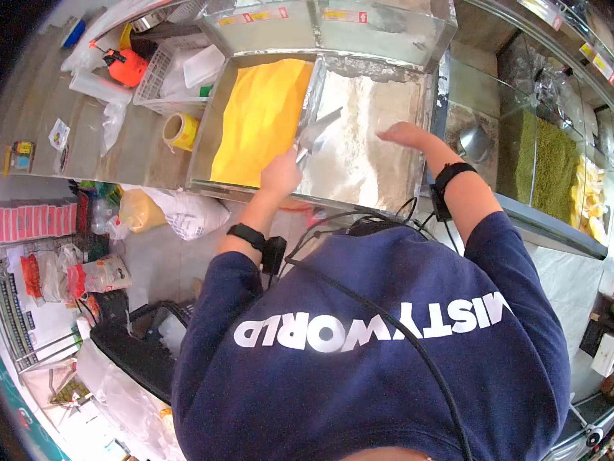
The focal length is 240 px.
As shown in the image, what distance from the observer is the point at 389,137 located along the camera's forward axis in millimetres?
435

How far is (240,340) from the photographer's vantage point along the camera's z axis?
0.20 metres

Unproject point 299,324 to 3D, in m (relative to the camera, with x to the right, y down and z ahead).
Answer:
(-0.007, 0.077, 0.185)

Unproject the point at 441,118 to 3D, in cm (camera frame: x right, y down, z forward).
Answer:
(29.6, -26.0, 42.7)

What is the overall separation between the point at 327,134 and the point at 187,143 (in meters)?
0.43

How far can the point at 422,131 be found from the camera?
38.1 cm

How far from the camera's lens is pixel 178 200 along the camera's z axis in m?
1.20

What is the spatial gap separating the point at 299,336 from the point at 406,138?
1.300 feet

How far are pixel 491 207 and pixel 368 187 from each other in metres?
0.34

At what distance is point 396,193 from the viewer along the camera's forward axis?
0.56 m

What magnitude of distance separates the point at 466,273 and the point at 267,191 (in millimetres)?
325

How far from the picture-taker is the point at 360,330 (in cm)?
18.3

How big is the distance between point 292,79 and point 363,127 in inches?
9.84

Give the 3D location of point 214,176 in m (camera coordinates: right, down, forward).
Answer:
(-0.287, -0.168, 0.678)

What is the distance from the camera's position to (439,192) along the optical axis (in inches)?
12.79

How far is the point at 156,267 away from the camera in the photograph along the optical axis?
5.339 feet

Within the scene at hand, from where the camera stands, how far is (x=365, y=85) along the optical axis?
58.6cm
